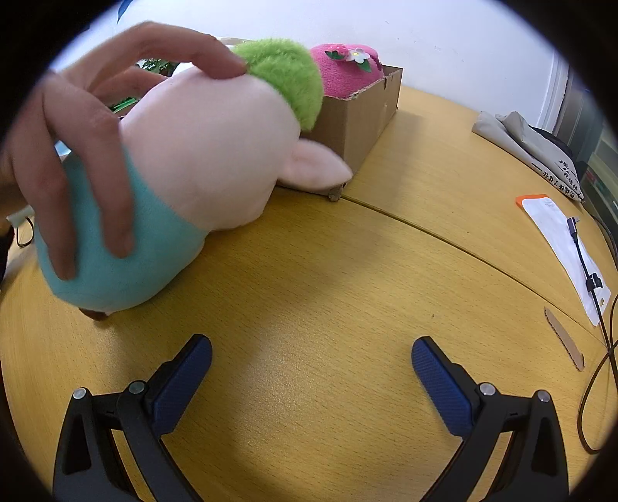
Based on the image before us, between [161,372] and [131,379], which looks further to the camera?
[131,379]

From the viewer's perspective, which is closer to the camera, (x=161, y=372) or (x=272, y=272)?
(x=161, y=372)

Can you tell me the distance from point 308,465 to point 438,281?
130mm

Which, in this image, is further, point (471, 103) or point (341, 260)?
point (471, 103)

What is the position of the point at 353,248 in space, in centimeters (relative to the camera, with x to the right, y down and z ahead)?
(2.8, -1.2, 15.3)

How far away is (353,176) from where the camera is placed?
0.663 feet

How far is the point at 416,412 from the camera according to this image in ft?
0.307

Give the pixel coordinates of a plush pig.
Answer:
(185,174)

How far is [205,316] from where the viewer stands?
0.124 m

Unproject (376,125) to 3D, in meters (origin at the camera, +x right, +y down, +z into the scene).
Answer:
(0.069, -0.148, 0.209)

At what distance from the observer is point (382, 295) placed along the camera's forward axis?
0.133 m

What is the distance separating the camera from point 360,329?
121 mm

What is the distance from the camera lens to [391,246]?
0.507ft

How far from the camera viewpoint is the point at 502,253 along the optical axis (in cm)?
15.3

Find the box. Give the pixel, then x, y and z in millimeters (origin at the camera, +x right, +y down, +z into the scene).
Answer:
(359, 116), at (37, -111, 147)

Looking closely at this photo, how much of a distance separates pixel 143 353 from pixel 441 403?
0.155 meters

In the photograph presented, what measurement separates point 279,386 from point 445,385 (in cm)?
7.4

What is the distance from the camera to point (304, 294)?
0.134 metres

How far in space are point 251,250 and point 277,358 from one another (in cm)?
7.4
